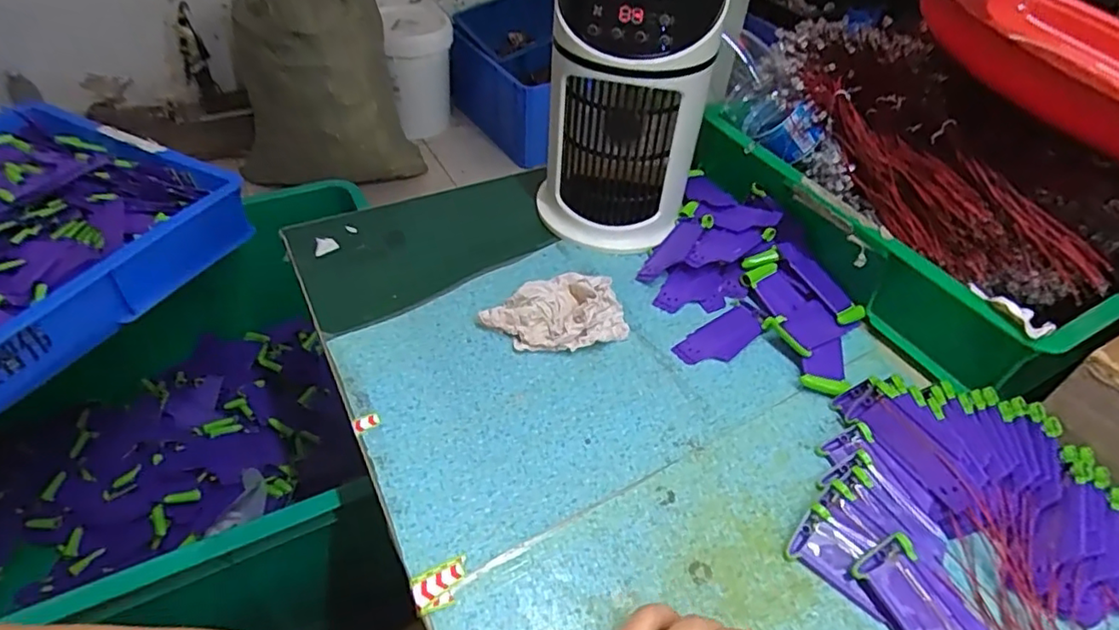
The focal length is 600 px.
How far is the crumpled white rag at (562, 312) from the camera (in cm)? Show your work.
Endpoints: (477, 322), (615, 292)
Actual span ≈ 11.3 cm
Span in pixels = √((615 - 477)² + (322 - 292)²) = 141 px
Depth = focal length × actual span / span in pixels = 600 × 11.3 / 141 = 48.1 cm
